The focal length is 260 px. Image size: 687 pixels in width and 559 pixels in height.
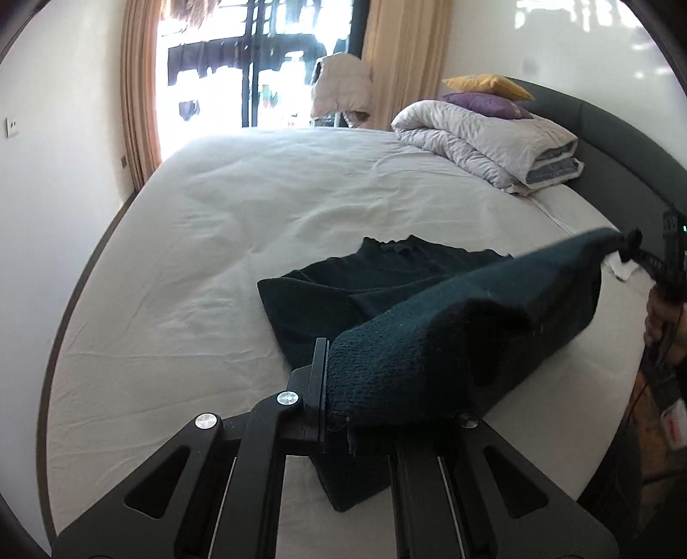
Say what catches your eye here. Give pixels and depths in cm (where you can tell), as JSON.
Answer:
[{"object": "yellow pillow", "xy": [490, 84], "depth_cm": 92.2}, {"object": "folded grey duvet", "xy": [485, 142], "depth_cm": 94.2}, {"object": "white bed", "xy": [241, 224], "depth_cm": 49.6}, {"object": "dark headboard", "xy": [623, 142]}, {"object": "dark green knitted garment", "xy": [387, 275], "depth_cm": 42.6}]

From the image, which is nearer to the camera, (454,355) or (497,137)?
(454,355)

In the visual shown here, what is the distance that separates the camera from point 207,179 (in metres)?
0.654

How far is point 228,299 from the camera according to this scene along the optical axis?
1.118 feet

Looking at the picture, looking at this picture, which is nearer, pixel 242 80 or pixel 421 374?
pixel 421 374

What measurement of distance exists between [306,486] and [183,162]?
0.963 meters

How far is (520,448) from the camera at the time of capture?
212mm

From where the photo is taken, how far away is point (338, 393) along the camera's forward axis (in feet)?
0.256

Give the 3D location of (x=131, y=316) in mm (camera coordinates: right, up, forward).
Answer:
(-281, -57, 281)

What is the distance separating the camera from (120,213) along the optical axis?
1402mm

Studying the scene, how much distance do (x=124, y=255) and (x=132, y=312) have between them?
15.6 cm

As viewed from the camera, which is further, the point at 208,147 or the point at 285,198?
the point at 208,147

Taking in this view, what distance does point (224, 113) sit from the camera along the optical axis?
8.795 feet

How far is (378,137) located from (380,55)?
1.113 m

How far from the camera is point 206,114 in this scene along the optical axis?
262.9 centimetres

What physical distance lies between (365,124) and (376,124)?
105 mm

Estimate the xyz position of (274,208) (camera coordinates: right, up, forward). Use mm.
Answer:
(-134, 147, 560)

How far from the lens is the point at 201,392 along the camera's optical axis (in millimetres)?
235
